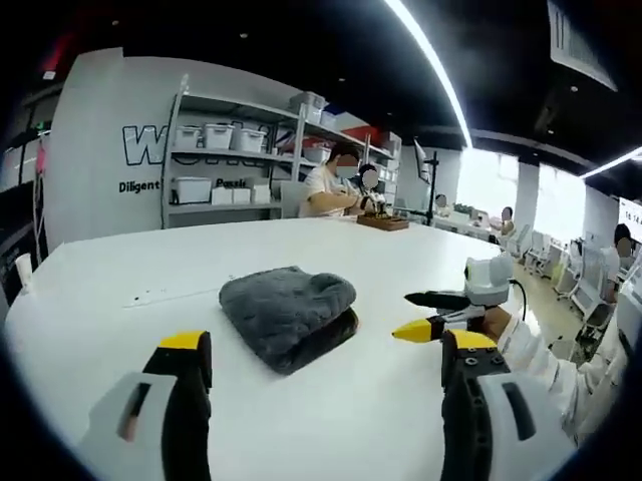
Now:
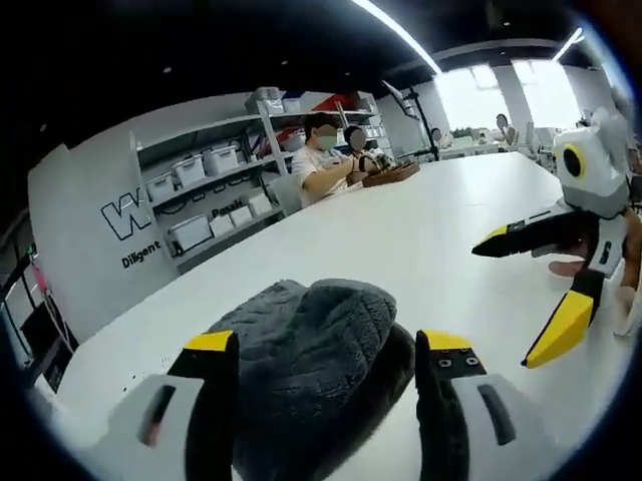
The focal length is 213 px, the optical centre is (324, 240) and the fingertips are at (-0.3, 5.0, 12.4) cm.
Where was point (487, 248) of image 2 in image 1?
[413, 298]
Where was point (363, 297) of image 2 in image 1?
[346, 286]
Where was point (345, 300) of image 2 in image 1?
[337, 284]
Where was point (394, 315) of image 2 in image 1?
[353, 301]
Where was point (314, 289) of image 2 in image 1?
[322, 274]
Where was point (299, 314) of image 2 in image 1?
[309, 284]
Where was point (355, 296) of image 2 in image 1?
[342, 284]
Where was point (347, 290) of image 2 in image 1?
[340, 280]
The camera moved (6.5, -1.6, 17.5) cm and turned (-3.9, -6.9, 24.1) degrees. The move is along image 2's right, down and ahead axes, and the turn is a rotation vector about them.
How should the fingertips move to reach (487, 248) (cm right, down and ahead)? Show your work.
Same point in image 1: (413, 298)
Lens distortion: too large to triangulate
Depth ≈ 17.6 cm
Right of the camera ≈ 17.1 cm
Down from the camera ≈ 0.8 cm
From the fingertips = (right, down, depth) − fingertips = (17.1, 0.8, 17.6) − (-0.3, 5.0, 12.4) = (17.4, -4.2, 5.2) cm
Is that point where the fingertips would close? no
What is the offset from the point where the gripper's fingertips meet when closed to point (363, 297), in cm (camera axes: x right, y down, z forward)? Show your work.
Same point in image 1: (346, 286)
Lens distortion: small
Corrected for the turn = (346, 286) rotated by (3.9, 6.9, -24.1) degrees = (386, 254)
Shift in y = 254 − 297 = -43 px
Pixels from centre = 254 − 240 = 14 px
Depth = (focal length × move down − pixels from centre × move ahead) ÷ shift = (213 × (-1.6) − 14 × 17.5) ÷ (-43) = (-340.8 − 245) ÷ (-43) = -585.8 ÷ (-43) = 13.6 cm
Right of the camera ≈ 2.6 cm
Down from the camera ≈ 3.8 cm
From the fingertips = (right, down, depth) − fingertips = (2.6, 3.8, 13.6) − (-0.3, 5.0, 12.4) = (2.9, -1.2, 1.2) cm
Is that point where the fingertips would close? maybe
